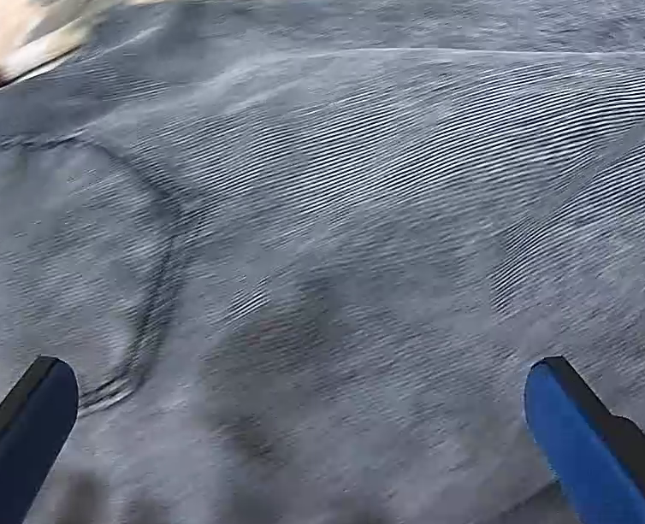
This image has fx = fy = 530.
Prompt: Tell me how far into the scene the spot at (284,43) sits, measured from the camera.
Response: 18.3cm

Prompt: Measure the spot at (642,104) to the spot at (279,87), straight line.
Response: 12.2cm

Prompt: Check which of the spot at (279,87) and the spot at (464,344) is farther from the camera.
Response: the spot at (279,87)

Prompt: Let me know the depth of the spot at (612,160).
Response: 14.0cm

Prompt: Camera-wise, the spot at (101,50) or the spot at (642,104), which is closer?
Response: the spot at (642,104)

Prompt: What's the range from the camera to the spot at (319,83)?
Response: 16.2cm

